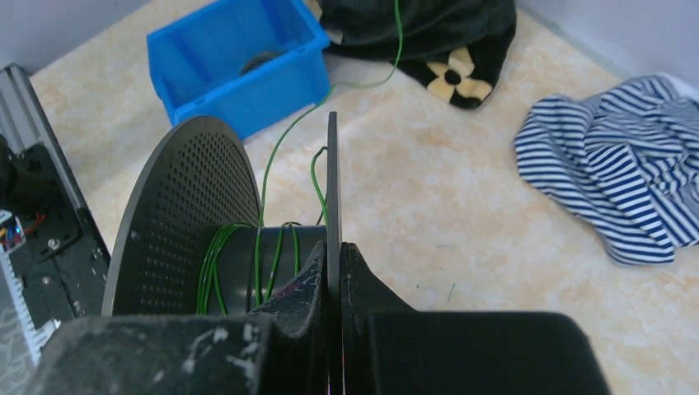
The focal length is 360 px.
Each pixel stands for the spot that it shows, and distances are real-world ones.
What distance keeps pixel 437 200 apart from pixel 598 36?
1.144ft

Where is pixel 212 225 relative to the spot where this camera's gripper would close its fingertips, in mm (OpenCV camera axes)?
(-63, -8, 25)

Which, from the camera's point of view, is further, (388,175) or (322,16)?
(322,16)

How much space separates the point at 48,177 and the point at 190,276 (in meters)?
0.558

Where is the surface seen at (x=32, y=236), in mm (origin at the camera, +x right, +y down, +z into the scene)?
(-453, 52, 503)

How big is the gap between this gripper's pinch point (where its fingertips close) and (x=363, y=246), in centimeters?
30.4

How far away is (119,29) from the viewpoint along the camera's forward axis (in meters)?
0.651

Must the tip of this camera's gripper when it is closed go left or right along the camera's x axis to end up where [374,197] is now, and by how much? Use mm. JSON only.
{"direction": "right", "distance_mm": 37}

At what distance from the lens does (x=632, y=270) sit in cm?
39.9

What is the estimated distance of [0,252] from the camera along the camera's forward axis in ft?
1.670

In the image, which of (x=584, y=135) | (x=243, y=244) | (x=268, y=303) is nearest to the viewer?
(x=268, y=303)

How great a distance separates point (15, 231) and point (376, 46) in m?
0.593

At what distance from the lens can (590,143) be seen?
430 mm

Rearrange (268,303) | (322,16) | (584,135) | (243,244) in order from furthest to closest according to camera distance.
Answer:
(322,16)
(584,135)
(243,244)
(268,303)

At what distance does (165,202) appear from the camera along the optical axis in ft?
0.452

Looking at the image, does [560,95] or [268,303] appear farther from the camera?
[560,95]

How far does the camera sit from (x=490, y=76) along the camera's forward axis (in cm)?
48.6

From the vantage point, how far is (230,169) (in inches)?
7.63

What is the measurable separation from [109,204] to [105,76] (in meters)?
0.251

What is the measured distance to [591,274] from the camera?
404 mm

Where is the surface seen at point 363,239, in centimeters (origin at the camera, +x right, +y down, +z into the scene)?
(1.8, 5.1, 45.3)

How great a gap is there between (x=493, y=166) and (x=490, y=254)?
0.383ft

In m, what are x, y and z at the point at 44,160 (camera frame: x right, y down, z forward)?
(-0.480, -0.062, 0.554)

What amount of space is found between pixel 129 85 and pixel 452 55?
527 mm

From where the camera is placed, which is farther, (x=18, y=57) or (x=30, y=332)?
(x=18, y=57)

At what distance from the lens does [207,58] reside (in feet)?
1.741

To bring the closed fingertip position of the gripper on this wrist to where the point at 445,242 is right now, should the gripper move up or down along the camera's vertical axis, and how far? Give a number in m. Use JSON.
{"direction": "down", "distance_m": 0.032}
